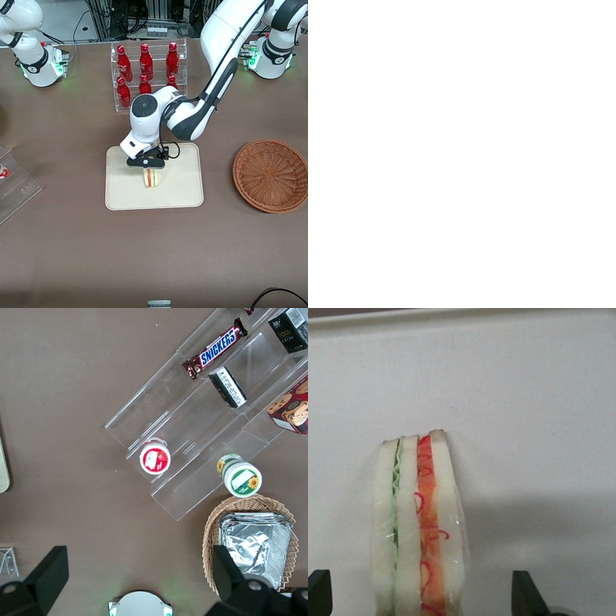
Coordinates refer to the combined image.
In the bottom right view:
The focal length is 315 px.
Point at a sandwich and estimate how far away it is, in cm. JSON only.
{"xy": [416, 544], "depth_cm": 16.0}
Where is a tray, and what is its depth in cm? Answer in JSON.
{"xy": [575, 399], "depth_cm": 23.1}
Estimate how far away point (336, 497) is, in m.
0.23
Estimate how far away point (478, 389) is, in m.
0.23
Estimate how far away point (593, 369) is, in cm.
22.9
